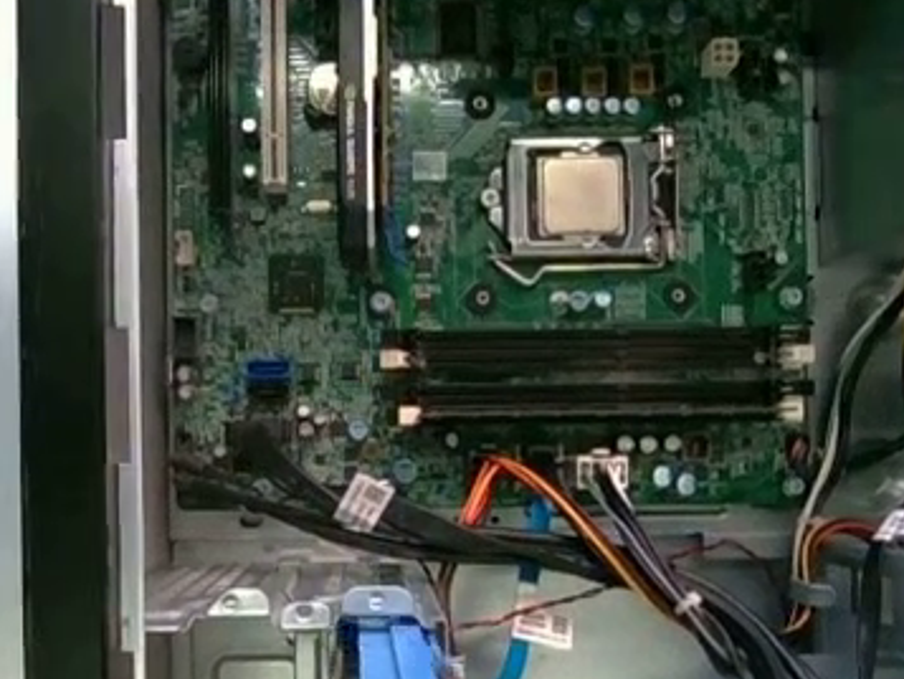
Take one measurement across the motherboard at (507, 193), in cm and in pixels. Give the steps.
Physical size ≈ 24.3 cm
Endpoints: (170, 193), (803, 193)
Size in the image = 803 − 170 = 633 px
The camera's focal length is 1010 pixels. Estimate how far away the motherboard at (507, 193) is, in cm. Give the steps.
Depth = focal length × physical size ÷ size in the image = 1010 × 24.3 ÷ 633 = 38.8 cm
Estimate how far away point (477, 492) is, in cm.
34.6
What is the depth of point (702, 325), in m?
0.38
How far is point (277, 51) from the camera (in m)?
0.38
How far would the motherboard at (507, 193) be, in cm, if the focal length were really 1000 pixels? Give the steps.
Depth = focal length × physical size ÷ size in the image = 1000 × 24.3 ÷ 633 = 38.4 cm
